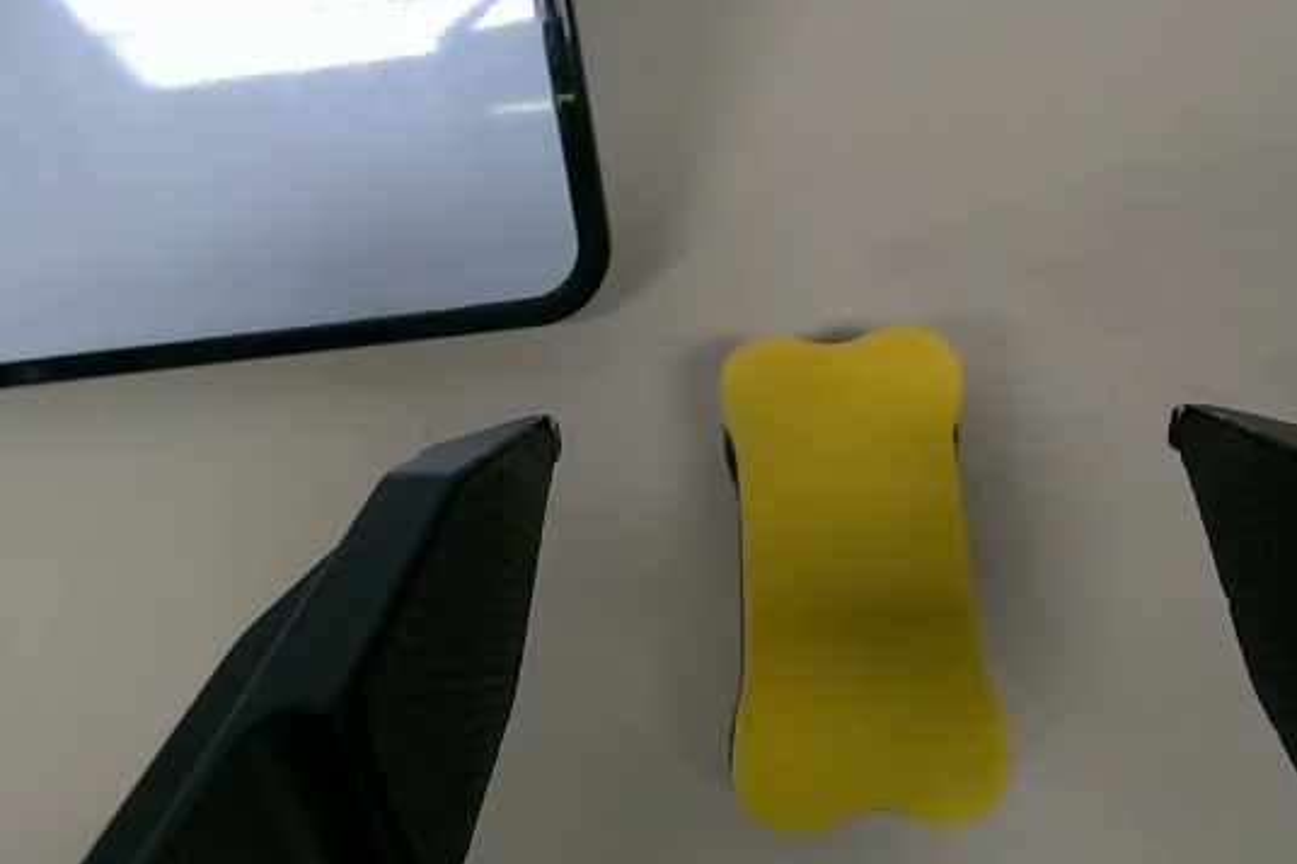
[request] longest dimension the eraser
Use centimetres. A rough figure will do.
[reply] 7 cm
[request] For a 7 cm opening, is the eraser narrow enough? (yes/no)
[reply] yes
